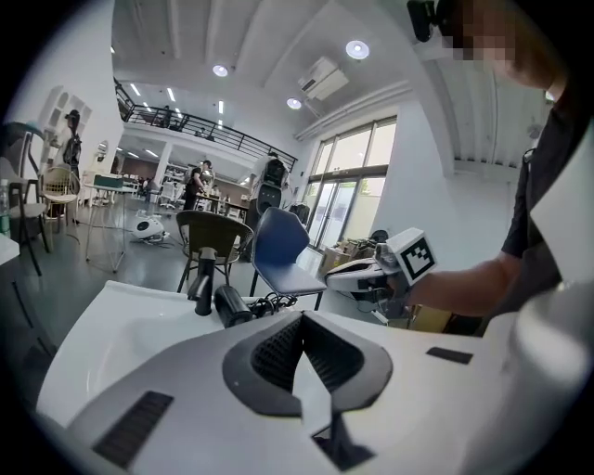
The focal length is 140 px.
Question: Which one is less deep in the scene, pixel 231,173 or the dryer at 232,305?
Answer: The dryer at 232,305

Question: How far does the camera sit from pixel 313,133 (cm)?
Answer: Around 473.1 cm

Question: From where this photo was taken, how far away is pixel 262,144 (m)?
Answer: Around 4.864 m

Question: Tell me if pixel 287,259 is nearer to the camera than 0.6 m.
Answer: No

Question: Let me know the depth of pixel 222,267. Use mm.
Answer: Around 885 mm

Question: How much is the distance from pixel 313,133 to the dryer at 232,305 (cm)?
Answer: Around 621.2 cm

